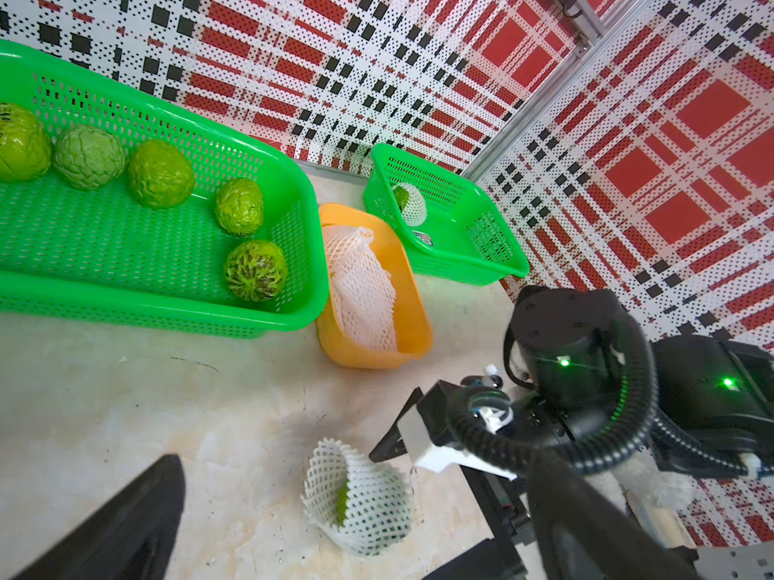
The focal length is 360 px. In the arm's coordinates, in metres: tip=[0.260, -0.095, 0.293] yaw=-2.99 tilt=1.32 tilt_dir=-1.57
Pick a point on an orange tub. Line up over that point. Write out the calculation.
Orange tub: at (414, 343)
Where the gripper would land: below the image
Offset right in the image ≈ 0.237 m
Offset up in the image ≈ 0.270 m
Image right, in the arm's axes = (cos(yaw), sin(yaw)) = (cos(-2.99), sin(-2.99)) = (-0.989, -0.151)
Image up, in the arm's axes = (-sin(yaw), cos(yaw)) = (0.151, -0.989)
Move = offset right × image right + offset up × image up = 0.237 × (-0.989, -0.151) + 0.270 × (0.151, -0.989) = (-0.194, -0.303) m
Target = tip + move = (0.260, -0.095) + (-0.194, -0.303) = (0.066, -0.398) m
Length of the move = √((-0.194)² + (-0.303)²) = 0.360 m
Lined up to begin with (within 0.02 m)? 0.360 ≥ 0.02, so no
